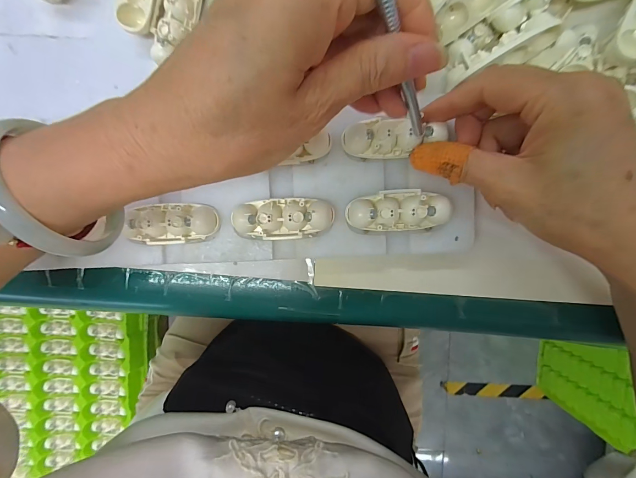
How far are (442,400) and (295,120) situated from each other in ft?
4.003

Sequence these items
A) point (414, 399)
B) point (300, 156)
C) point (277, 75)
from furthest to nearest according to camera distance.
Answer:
1. point (414, 399)
2. point (300, 156)
3. point (277, 75)

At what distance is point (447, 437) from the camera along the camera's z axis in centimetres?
110.3

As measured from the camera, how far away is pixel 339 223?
208mm

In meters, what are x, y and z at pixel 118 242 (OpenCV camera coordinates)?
(-0.131, 0.002, 0.212)

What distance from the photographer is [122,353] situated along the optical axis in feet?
1.602

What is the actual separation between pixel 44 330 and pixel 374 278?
21.55 inches

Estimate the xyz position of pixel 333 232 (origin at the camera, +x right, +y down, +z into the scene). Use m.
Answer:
(0.010, -0.004, 0.208)

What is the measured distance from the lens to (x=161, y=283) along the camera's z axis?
23.5 centimetres

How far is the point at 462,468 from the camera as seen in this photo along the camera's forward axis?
1.091m

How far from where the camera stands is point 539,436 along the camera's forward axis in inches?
42.25

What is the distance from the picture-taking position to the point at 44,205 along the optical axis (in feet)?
0.385

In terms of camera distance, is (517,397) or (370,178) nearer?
(370,178)

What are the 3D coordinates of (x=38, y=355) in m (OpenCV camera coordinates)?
(-0.433, 0.180, 0.498)

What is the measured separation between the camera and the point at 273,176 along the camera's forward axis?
0.210 metres

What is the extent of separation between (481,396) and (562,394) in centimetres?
22.9

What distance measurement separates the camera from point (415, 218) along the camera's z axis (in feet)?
0.637

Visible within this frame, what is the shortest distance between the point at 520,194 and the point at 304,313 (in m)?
0.154

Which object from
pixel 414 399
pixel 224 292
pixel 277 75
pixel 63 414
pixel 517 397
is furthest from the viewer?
pixel 517 397

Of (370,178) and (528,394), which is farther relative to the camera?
(528,394)

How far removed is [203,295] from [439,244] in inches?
6.66

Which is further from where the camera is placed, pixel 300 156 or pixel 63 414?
pixel 63 414
